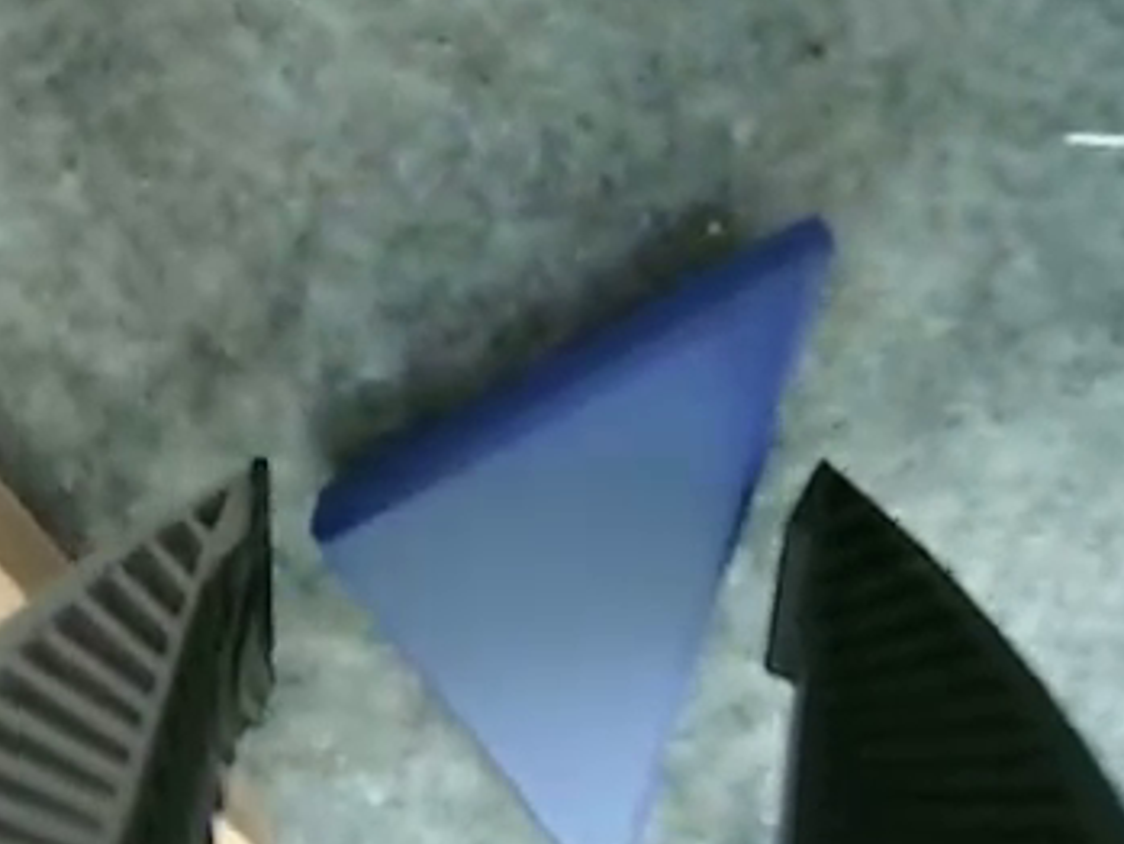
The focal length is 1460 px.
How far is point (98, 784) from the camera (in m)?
0.085
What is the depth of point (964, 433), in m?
0.121
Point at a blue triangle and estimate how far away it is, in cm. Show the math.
Location: (536, 546)
Opposite edges: (381, 450), (726, 565)
Size in pixels = √((726 − 381)² + (565 − 450)²) = 364 px
Actual size ≈ 2.9 cm
Distance from the camera = focal length × actual size ÷ size in pixels = 1460 × 2.9 ÷ 364 = 11.6 cm
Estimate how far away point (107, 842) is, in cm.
8.0
